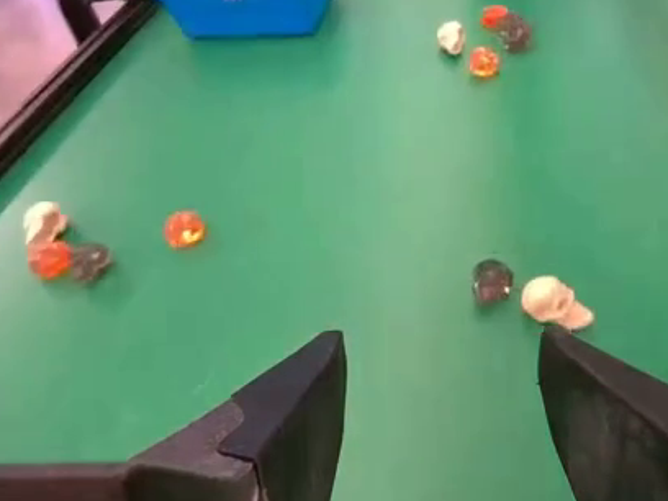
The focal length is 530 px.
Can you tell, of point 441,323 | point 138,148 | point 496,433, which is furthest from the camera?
point 138,148

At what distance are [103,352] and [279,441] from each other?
241 mm

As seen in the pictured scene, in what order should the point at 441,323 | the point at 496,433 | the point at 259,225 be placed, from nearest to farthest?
the point at 496,433 → the point at 441,323 → the point at 259,225

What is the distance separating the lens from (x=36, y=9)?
9.549 ft

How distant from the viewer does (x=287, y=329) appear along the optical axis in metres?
0.270

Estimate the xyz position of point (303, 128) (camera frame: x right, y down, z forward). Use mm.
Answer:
(-21, -90, 401)

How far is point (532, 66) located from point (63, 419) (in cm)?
39.0

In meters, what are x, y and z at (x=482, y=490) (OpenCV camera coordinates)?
(0.057, 0.092, 0.195)

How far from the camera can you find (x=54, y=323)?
303 mm

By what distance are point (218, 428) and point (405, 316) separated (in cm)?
20.0

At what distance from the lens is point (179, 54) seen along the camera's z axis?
1.682 ft

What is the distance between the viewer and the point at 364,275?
11.31 inches

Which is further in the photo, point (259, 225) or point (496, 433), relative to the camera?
point (259, 225)

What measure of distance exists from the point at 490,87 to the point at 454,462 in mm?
292

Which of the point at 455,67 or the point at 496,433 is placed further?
the point at 455,67

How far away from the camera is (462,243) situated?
291 mm

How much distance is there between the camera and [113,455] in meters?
0.235

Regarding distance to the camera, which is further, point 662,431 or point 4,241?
point 4,241

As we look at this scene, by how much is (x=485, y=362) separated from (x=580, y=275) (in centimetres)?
7.4

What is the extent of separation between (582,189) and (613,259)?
0.196 ft

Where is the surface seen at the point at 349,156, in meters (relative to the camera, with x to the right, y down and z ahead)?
(0.012, -0.065, 0.368)

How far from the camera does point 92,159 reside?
418 millimetres

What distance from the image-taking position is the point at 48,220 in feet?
1.154
